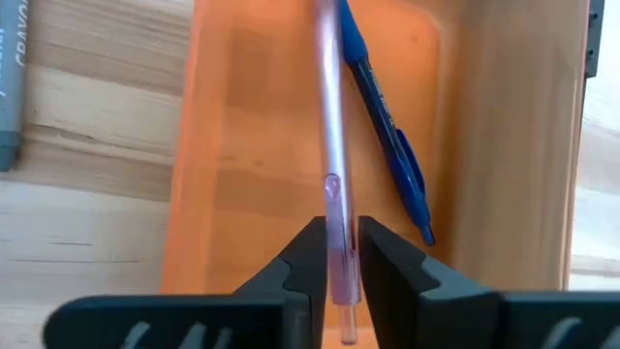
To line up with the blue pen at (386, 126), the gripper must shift right.
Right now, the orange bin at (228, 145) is 6.3 centimeters from the gripper tips.
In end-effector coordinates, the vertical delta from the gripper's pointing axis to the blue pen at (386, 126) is 2.5 centimeters up.
